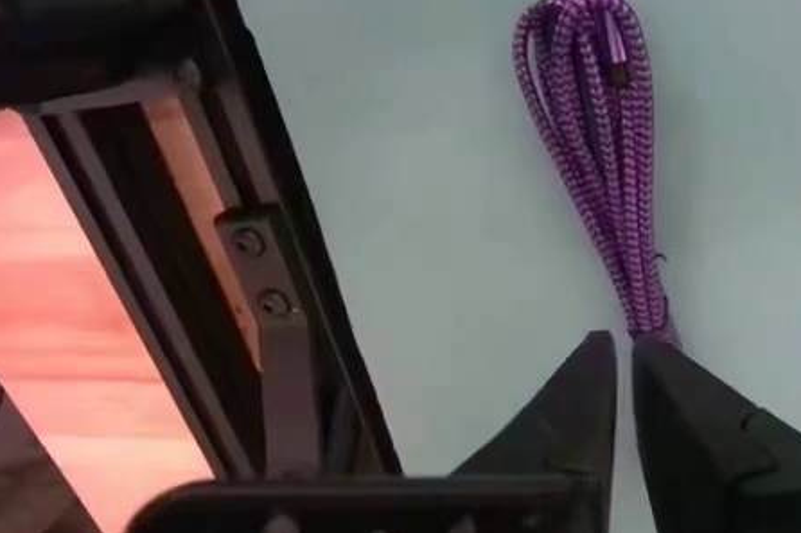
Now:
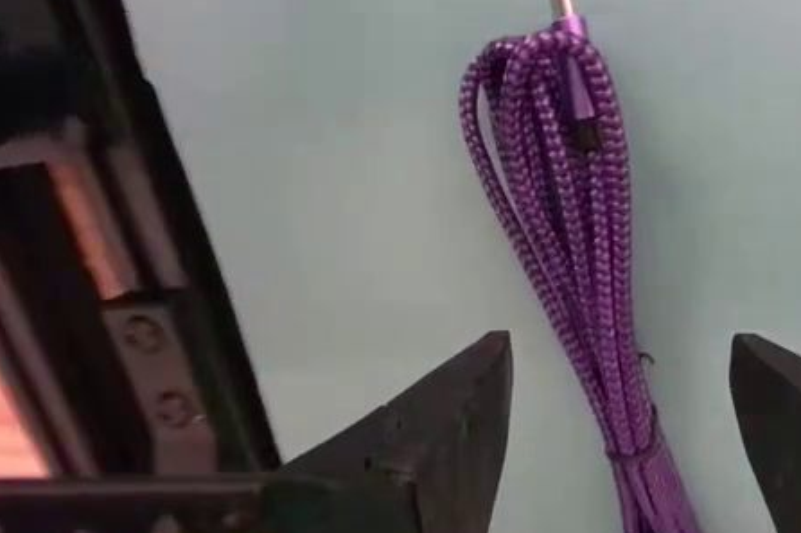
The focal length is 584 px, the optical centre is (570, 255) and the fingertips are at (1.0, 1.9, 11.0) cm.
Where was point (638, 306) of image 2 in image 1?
[651, 211]
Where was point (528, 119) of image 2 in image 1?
[570, 61]
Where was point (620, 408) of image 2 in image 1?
[641, 294]
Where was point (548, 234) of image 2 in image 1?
[586, 155]
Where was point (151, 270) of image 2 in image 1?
[252, 189]
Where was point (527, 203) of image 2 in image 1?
[569, 130]
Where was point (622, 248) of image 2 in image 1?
[646, 166]
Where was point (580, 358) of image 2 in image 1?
[609, 255]
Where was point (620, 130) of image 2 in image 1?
[648, 71]
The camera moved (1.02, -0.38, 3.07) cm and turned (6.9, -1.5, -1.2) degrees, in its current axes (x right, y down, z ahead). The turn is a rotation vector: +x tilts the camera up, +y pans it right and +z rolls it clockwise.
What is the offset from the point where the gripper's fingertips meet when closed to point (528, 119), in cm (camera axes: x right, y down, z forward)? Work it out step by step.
In image 1: (570, 61)
Lens distortion: small
Corrected for the turn = (570, 61) rotated by (-6.9, 1.5, 1.2) degrees = (588, 137)
Parallax in x = 588 − 528 = 60 px
Pixels from centre = 588 − 570 = 18 px
Depth = (focal length × move right − pixels from centre × move ahead) ÷ parallax = (584 × 1.02 − 18 × 3.07) ÷ 60 = (595.68 − 55.26) ÷ 60 = 540.42 ÷ 60 = 9.0 cm
Right of the camera = (x − centre x) × depth ÷ focal length = (528 − 570) × 9.0 ÷ 584 = -0.6 cm
Down from the camera = (y − centre y) × depth ÷ focal length = (119 − 255) × 9.0 ÷ 584 = -2.1 cm
From the fingertips = (right, down, depth) − fingertips = (-0.6, -2.1, 9.0) − (1.0, 1.9, 11.0) = (-1.6, -4.0, -2.0) cm
Is that point where the fingertips would close? no
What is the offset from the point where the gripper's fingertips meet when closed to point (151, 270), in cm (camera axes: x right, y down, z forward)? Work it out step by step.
In image 1: (252, 189)
Lens distortion: small
Corrected for the turn = (252, 189) rotated by (-6.9, 1.5, 1.2) degrees = (274, 254)
Parallax in x = 274 − 151 = 123 px
Pixels from centre = 274 − 570 = -296 px
Depth = (focal length × move right − pixels from centre × move ahead) ÷ parallax = (584 × 1.02 − (-296) × 3.07) ÷ 123 = (595.68 − (-908.72)) ÷ 123 = 1504.4 ÷ 123 = 12.2 cm
Right of the camera = (x − centre x) × depth ÷ focal length = (151 − 570) × 12.2 ÷ 584 = -8.8 cm
Down from the camera = (y − centre y) × depth ÷ focal length = (270 − 255) × 12.2 ÷ 584 = 0.3 cm
From the fingertips = (right, down, depth) − fingertips = (-8.8, 0.3, 12.2) − (1.0, 1.9, 11.0) = (-9.8, -1.6, 1.2) cm
Is that point where the fingertips would close? no
